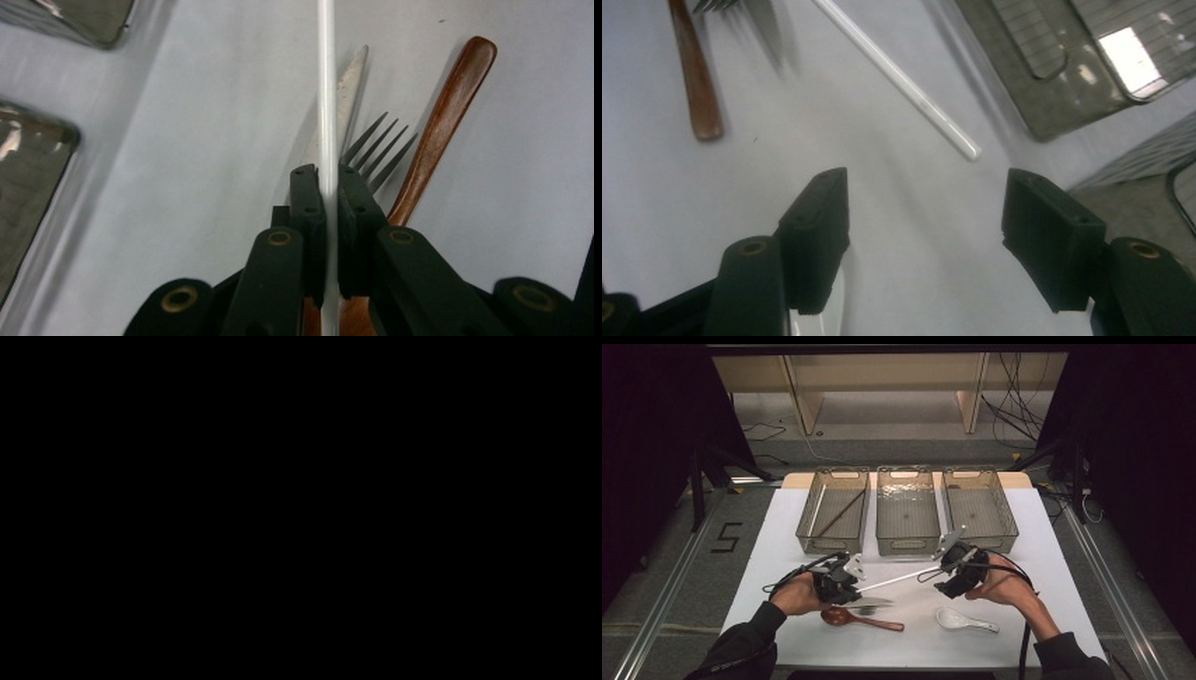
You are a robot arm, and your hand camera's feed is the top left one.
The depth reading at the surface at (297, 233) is 2.9 inches.
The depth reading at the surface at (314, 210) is 3.2 inches.
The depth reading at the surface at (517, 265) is 5.7 inches.
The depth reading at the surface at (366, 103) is 6.2 inches.
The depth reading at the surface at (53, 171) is 6.1 inches.
